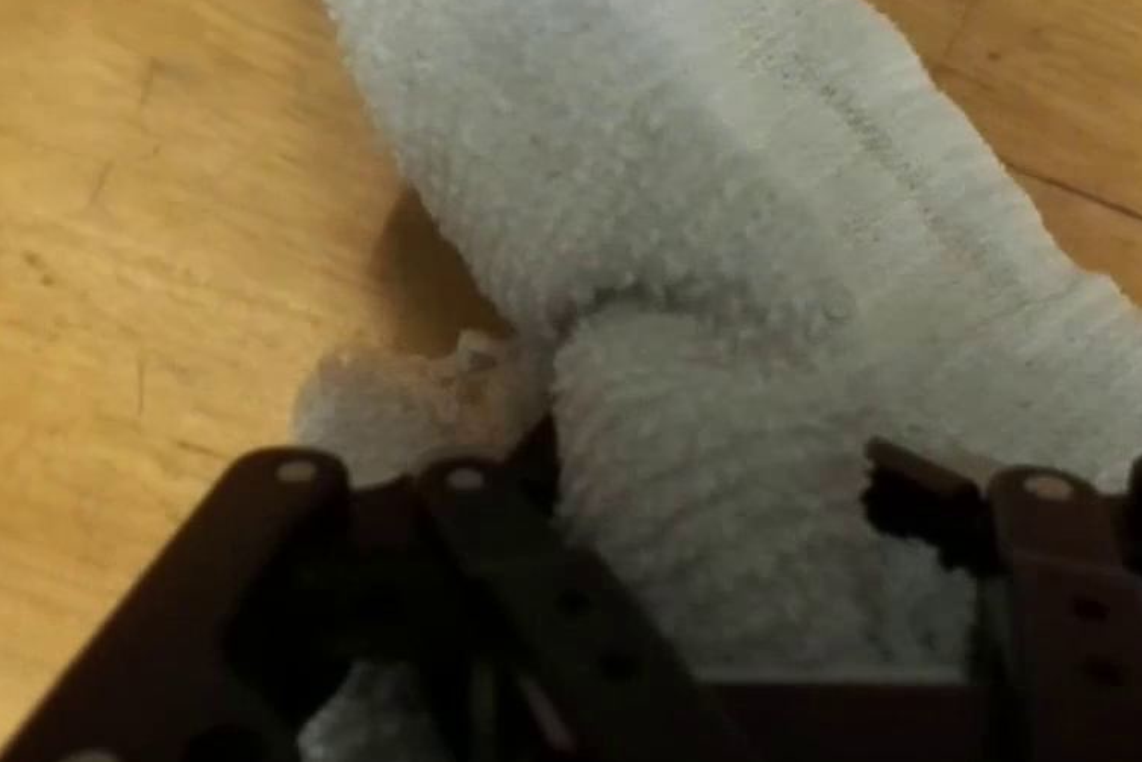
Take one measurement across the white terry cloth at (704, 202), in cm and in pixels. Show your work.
True size ≈ 7.5 cm
Edges: (526, 370), (891, 26)
Size in pixels = √((891 - 526)² + (370 - 26)²) = 502 px
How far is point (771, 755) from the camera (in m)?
0.075
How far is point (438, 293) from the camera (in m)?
0.228
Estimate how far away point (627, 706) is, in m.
0.082
